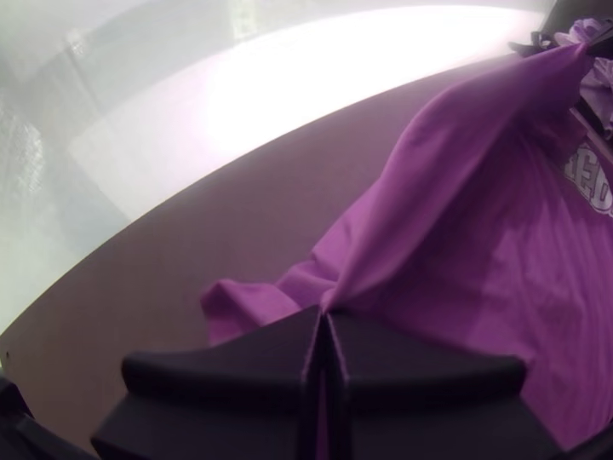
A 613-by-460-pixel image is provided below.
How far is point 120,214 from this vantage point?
344 mm

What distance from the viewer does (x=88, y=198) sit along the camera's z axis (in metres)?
0.294

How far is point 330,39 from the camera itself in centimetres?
33.0

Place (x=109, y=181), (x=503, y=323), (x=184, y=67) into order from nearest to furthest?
(x=503, y=323) → (x=184, y=67) → (x=109, y=181)

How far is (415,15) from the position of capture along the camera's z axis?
13.94 inches

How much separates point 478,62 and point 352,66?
0.651 feet

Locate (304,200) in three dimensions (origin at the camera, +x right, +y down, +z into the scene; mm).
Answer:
(-2, -23, 231)

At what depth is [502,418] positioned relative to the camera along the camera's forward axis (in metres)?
0.031

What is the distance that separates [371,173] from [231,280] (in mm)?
143

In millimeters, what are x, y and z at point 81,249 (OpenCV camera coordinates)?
(-323, 25, 329)

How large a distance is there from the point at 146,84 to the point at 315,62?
0.714 ft

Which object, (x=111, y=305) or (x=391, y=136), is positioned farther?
(x=391, y=136)

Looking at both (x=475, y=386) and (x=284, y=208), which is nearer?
(x=475, y=386)

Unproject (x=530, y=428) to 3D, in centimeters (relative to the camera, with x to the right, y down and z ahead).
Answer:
(3.4, 3.0, 2.7)

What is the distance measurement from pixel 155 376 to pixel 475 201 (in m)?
0.257

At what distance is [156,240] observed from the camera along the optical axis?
0.216 metres

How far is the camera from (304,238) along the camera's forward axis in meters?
0.218

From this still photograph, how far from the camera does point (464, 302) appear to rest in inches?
7.50

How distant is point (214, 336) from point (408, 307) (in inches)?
5.34

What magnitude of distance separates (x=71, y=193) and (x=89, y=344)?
197mm

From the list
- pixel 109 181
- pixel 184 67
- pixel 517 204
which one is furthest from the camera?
pixel 109 181

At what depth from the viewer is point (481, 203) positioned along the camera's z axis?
0.736ft

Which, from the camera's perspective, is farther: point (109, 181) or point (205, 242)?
point (109, 181)
